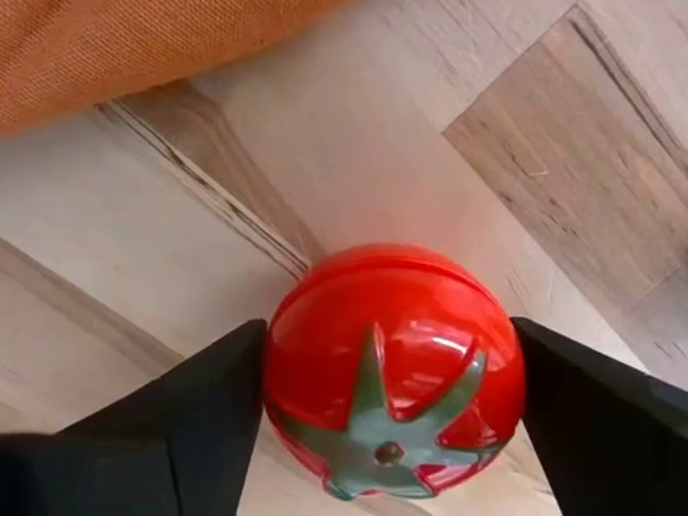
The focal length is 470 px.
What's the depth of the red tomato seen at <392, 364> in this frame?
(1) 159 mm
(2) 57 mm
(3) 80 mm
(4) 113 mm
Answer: (3) 80 mm
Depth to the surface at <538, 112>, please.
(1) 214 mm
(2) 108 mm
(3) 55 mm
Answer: (2) 108 mm
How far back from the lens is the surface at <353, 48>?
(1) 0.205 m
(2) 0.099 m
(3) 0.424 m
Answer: (2) 0.099 m
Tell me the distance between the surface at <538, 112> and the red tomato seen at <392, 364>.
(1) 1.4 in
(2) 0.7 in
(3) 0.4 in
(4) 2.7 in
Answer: (4) 2.7 in
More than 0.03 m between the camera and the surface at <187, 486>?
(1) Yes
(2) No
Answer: (1) Yes
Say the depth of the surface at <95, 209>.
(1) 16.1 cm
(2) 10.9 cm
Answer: (2) 10.9 cm
